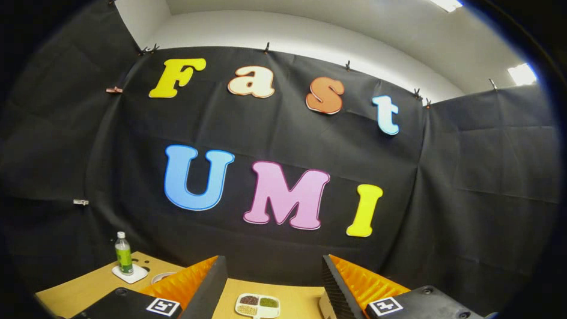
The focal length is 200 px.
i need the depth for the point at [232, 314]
43.2 cm
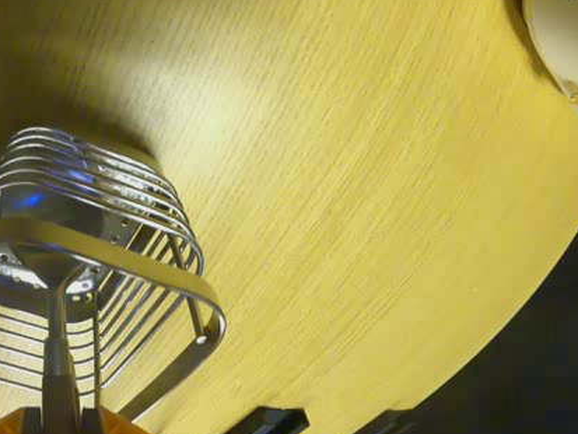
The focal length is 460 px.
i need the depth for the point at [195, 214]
21.2 cm
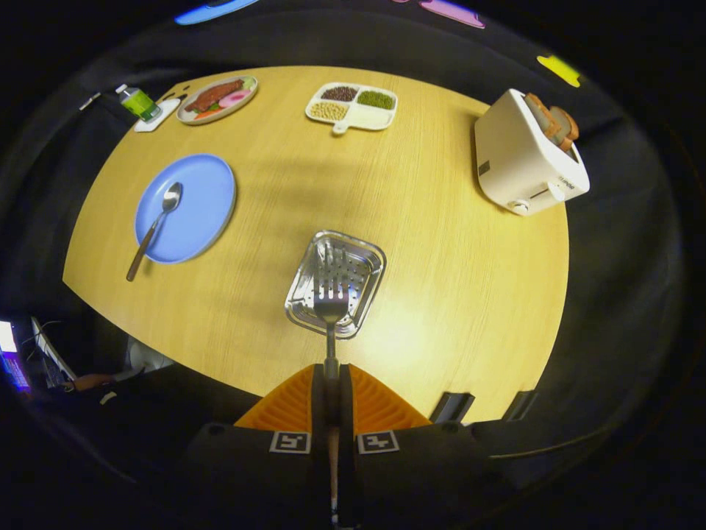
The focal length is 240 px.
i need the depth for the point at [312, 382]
11.2 cm
